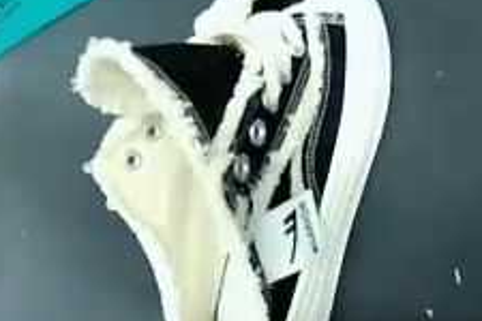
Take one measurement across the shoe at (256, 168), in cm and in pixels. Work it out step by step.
Physical size ≈ 14.9 cm
Endpoints: (130, 226), (387, 109)
Size in pixels = √((387 − 130)² + (226 − 109)²) = 282 px
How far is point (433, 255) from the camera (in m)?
0.211
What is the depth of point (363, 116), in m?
0.221
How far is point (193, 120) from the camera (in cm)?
16.2
